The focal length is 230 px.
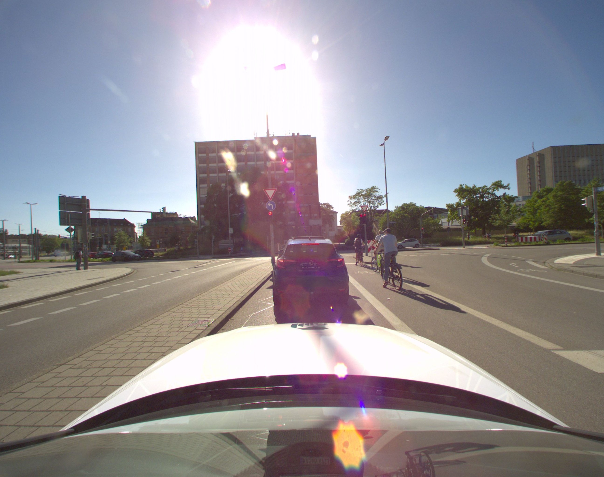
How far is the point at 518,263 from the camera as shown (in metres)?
11.2

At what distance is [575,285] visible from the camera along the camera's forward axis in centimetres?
666

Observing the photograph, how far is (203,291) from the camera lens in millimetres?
6974

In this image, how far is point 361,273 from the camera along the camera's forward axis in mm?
9620

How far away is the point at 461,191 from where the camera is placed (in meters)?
45.9

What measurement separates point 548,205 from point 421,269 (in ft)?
198

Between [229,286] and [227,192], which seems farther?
[227,192]

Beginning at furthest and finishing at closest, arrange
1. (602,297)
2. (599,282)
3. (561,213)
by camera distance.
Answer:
(561,213) > (599,282) > (602,297)

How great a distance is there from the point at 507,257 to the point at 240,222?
44864 mm

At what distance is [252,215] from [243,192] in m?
5.40

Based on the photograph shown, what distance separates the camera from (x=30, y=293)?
815 cm

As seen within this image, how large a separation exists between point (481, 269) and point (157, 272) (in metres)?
17.2

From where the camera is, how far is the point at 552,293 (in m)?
5.79

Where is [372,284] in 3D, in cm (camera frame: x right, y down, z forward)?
(213, 153, 730)

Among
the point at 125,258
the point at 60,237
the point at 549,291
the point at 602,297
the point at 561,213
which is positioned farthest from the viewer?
the point at 60,237

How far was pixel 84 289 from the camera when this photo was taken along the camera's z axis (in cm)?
912

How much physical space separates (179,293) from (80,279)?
9809 millimetres

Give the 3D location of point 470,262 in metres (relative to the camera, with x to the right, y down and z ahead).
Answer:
(8.79, 1.35, 12.10)

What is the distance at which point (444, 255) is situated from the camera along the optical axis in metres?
15.7

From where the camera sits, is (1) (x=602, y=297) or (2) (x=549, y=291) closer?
(1) (x=602, y=297)

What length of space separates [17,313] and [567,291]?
47.1 feet

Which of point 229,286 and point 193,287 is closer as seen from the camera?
point 229,286

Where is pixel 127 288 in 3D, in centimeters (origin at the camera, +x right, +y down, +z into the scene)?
(-659, 188, 832)
